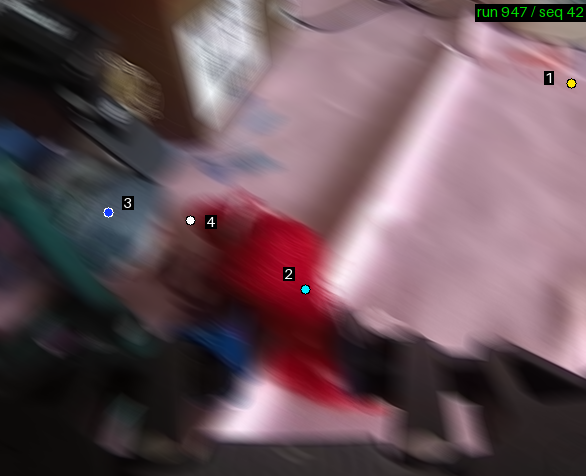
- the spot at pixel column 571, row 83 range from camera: 10.8 in.
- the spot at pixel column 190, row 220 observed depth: 8.8 in.
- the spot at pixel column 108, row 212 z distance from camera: 6.7 in.
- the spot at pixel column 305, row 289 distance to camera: 5.2 in.
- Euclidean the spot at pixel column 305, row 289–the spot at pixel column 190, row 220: 4.3 in.
